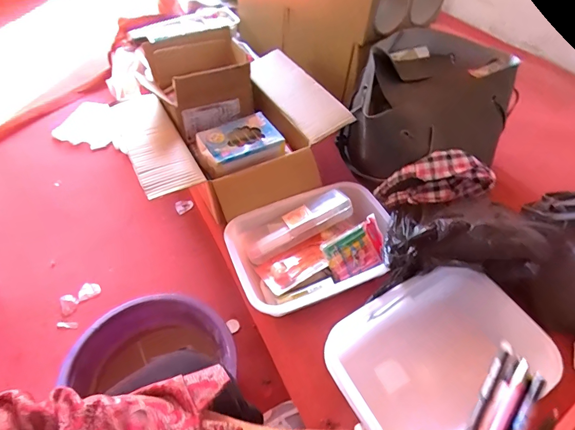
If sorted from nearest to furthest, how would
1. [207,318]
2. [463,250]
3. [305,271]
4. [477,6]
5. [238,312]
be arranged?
[463,250] → [305,271] → [207,318] → [238,312] → [477,6]

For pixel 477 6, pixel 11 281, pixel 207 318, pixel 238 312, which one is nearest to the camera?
pixel 207 318

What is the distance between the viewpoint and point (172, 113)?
2.618 feet

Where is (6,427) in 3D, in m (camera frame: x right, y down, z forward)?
(-0.164, 0.124, 0.221)

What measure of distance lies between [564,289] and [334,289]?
35.4cm

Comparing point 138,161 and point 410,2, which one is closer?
point 138,161

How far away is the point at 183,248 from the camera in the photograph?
3.352 feet

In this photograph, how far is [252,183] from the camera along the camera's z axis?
2.407ft

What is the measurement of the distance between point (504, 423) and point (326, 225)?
0.47 metres

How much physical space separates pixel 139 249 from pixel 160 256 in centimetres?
8.3

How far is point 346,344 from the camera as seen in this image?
1.803 feet

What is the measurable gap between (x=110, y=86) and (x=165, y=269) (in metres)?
1.02

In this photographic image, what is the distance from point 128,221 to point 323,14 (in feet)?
2.67

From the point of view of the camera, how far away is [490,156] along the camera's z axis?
78.9 centimetres

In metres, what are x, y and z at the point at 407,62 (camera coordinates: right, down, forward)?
(0.261, -0.331, 0.827)

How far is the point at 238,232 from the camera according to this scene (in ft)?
2.33

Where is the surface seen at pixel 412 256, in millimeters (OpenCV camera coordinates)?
(186, 62, 565)

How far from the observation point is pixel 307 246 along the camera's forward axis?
0.71 meters

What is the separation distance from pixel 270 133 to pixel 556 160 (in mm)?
808

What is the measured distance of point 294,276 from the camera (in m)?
0.66

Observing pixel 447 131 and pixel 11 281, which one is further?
pixel 11 281

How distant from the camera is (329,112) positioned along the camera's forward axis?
2.598 feet

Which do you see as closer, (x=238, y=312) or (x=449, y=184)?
(x=449, y=184)
